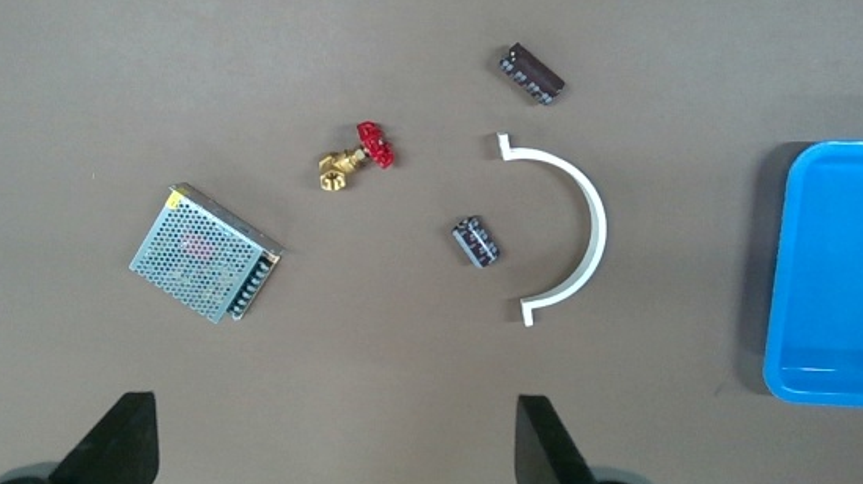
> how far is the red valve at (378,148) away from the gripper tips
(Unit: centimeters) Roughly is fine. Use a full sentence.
Measured from the fingertips, the red valve at (378,148) is 44 cm away.
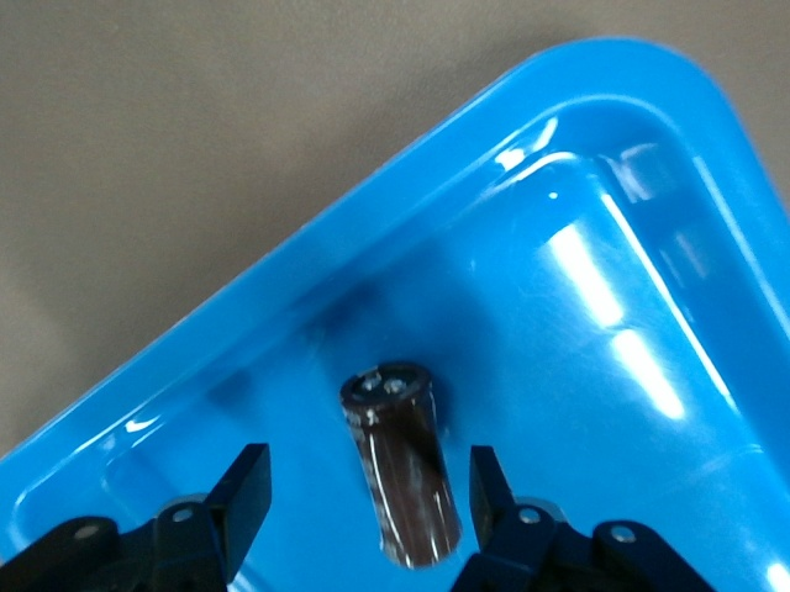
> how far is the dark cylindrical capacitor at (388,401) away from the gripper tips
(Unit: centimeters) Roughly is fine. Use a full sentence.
Measured from the fingertips, the dark cylindrical capacitor at (388,401) is 4 cm away.
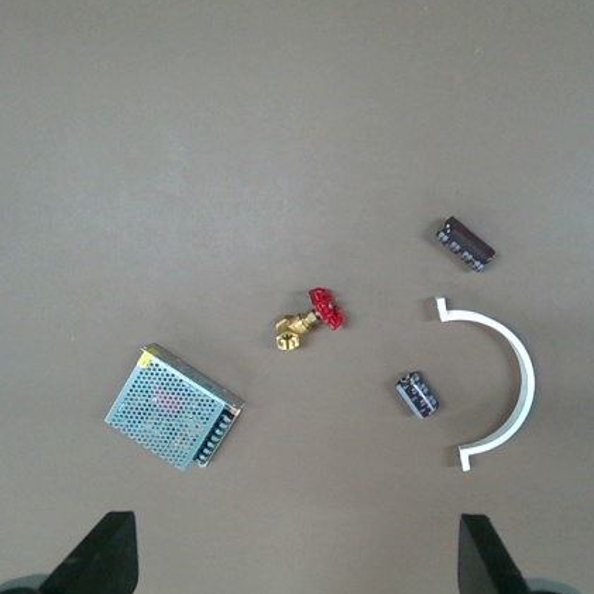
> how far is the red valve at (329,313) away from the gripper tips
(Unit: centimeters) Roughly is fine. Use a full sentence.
Measured from the fingertips, the red valve at (329,313) is 43 cm away.
